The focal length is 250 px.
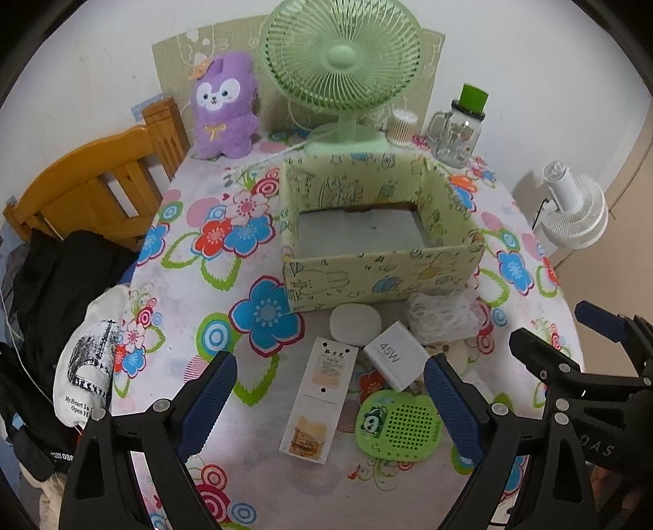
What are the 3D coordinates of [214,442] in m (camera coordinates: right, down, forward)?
(-0.116, 0.161, 0.199)

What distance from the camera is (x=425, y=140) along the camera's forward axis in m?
0.50

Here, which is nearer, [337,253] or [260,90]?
[337,253]

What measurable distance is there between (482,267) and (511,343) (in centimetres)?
23.7

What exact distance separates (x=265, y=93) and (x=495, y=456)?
0.59 m

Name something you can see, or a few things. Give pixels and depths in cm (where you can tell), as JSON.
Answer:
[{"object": "yellow-green patterned box", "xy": [380, 277], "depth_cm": 22.3}, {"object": "green perforated case", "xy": [398, 422], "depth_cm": 21.3}, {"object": "green desk fan", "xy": [343, 65]}, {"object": "wooden chair", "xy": [94, 184]}, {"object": "cotton-swab jar", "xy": [402, 129], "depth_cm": 43.0}, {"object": "long white card pack", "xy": [320, 402], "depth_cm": 21.1}]

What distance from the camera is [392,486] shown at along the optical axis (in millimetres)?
184

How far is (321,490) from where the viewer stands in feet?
0.60

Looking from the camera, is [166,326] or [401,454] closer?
[401,454]

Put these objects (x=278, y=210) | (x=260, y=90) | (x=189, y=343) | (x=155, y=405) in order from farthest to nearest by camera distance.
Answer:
(x=260, y=90) > (x=278, y=210) > (x=189, y=343) > (x=155, y=405)

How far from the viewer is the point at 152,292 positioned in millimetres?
277

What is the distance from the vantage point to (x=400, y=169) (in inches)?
11.53

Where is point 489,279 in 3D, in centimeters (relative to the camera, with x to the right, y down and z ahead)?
(23.0, -0.7, 30.7)

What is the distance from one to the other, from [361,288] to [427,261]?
0.07m

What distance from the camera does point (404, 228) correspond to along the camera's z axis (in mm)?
334

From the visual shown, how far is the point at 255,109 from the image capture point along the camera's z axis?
42.7cm

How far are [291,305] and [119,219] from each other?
73.0 centimetres

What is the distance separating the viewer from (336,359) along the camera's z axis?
0.23m
